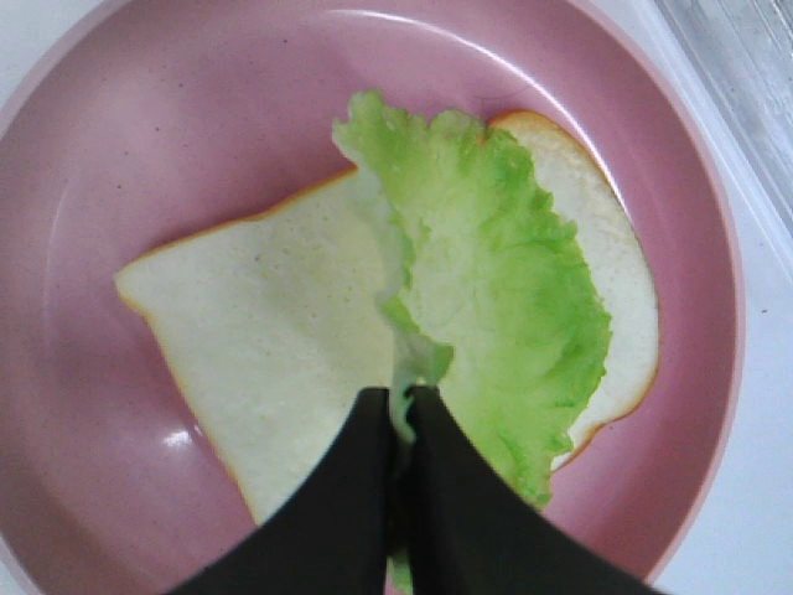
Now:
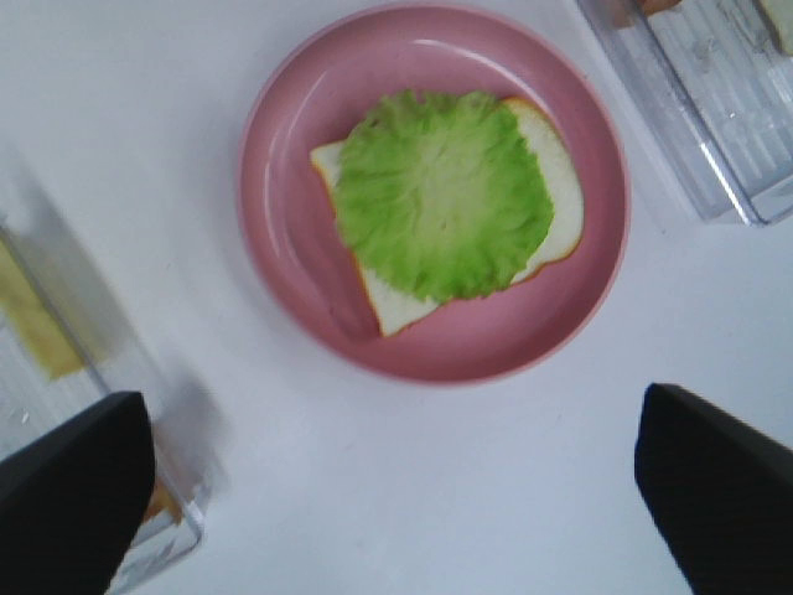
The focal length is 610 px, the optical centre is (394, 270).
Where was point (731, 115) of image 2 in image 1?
out of view
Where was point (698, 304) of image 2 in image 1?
out of view
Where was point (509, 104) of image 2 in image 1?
[511, 128]
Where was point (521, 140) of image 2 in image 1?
[540, 199]
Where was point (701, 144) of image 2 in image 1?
out of view
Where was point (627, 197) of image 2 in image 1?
[738, 285]
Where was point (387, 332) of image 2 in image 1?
out of view
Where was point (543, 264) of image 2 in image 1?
[596, 429]
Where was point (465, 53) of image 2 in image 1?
[414, 33]
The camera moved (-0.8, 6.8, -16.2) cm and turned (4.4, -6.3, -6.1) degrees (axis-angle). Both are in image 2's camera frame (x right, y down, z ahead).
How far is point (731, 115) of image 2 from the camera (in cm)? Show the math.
Same point in image 1: out of view, so can't triangulate
Depth by eye ≈ 36.5 cm
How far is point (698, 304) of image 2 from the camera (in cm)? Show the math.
Same point in image 1: out of view, so can't triangulate
Depth by eye ≈ 36.4 cm
